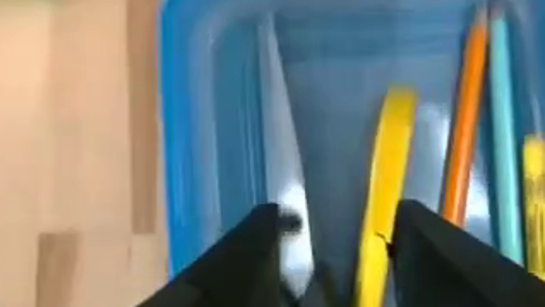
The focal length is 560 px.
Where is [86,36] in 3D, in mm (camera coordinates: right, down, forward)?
(-71, -45, 212)

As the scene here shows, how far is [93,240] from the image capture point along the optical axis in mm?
205

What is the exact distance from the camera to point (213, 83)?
199mm

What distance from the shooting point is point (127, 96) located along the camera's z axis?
0.686 feet

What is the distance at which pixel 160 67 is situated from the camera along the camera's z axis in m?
0.195

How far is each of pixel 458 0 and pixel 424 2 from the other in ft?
0.042

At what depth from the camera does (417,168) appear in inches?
7.92

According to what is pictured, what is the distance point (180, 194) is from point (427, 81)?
98 millimetres

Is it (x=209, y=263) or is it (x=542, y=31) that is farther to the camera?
(x=542, y=31)

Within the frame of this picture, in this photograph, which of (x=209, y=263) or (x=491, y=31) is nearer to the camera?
(x=209, y=263)

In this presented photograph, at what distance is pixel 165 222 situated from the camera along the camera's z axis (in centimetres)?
20.4

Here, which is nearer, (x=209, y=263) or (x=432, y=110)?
(x=209, y=263)

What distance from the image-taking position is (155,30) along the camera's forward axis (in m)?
0.211

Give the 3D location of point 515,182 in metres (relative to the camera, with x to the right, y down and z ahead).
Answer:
(0.084, 0.010, 0.191)

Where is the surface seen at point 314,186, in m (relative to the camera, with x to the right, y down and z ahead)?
(0.015, 0.012, 0.201)

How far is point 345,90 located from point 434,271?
130 mm

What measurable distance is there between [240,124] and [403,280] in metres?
0.115

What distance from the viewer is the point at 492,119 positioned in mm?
197

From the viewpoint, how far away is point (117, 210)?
206 mm

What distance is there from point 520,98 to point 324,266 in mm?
93

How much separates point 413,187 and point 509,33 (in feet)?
0.222
